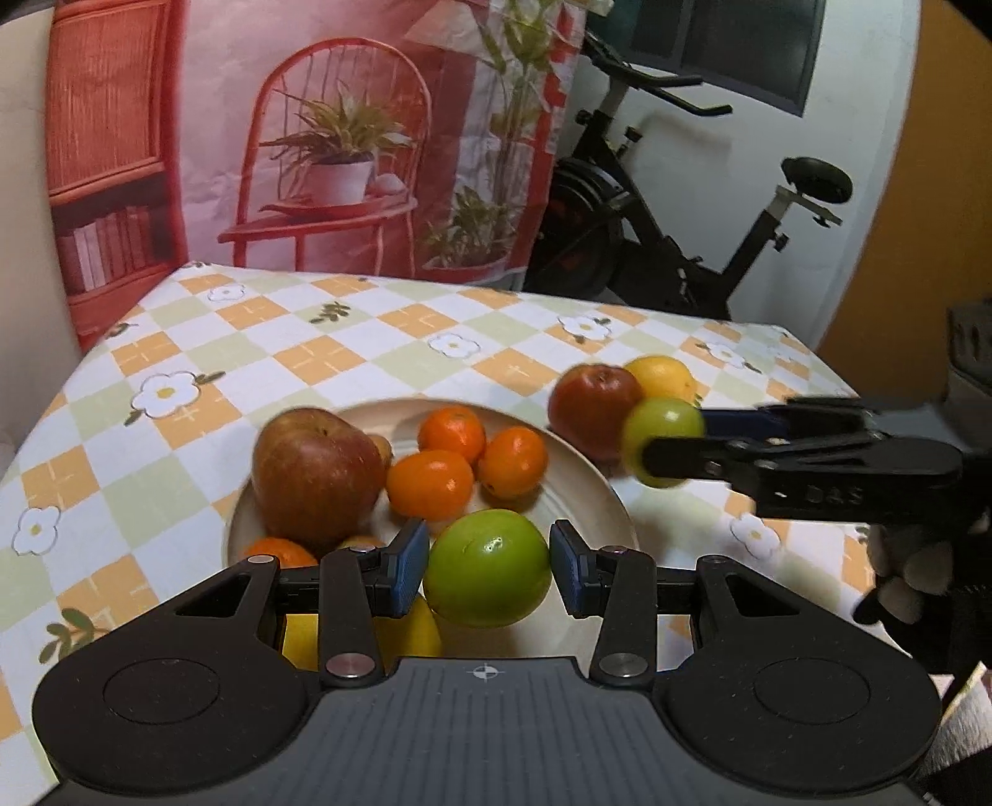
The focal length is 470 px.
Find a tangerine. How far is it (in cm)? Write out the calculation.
Position in the image: (431, 485)
Edges: (430, 449), (430, 523)
Apparent span = 523 - 449 = 74 px
Actual span ≈ 3.6 cm
Depth = focal length × actual span / apparent span = 470 × 3.6 / 74 = 22.9 cm
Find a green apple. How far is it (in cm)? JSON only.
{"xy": [488, 568], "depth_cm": 13.8}
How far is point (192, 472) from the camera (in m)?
0.231
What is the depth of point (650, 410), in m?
0.215
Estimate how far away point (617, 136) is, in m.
1.166
